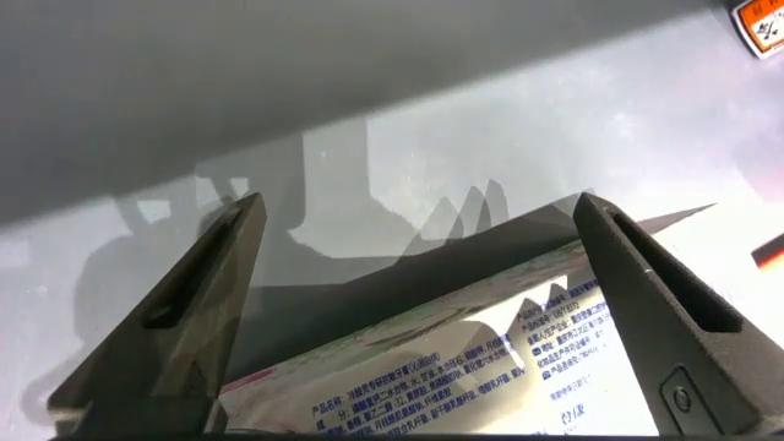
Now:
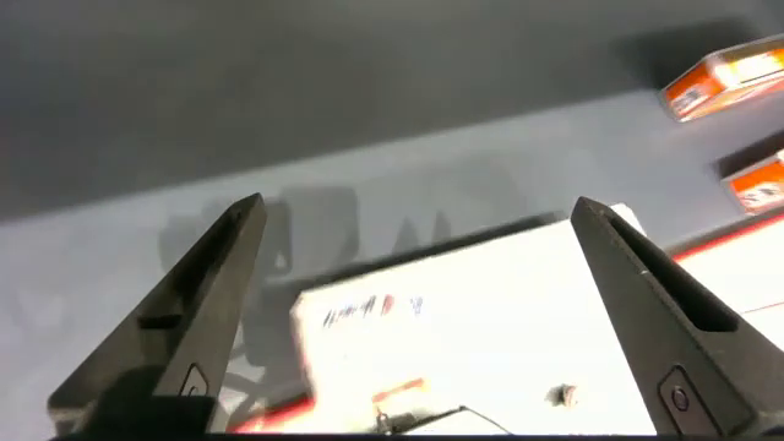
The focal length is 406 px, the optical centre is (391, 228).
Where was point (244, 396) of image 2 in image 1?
out of view
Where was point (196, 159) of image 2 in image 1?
out of view
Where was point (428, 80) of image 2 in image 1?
out of view
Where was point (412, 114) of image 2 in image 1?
[355, 44]
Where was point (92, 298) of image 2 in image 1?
out of view
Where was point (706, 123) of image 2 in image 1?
out of view
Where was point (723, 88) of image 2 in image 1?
out of view
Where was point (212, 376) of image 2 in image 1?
on the gripper
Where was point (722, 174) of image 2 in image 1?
out of view
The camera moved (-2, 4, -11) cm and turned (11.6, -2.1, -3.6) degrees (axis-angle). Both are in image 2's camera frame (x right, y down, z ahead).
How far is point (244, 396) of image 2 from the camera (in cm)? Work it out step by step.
In image 1: out of view, so can't triangulate
Depth by eye ≈ 20.7 cm
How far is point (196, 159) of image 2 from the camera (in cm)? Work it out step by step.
In image 1: out of view, so can't triangulate
Depth by eye ≈ 25.3 cm
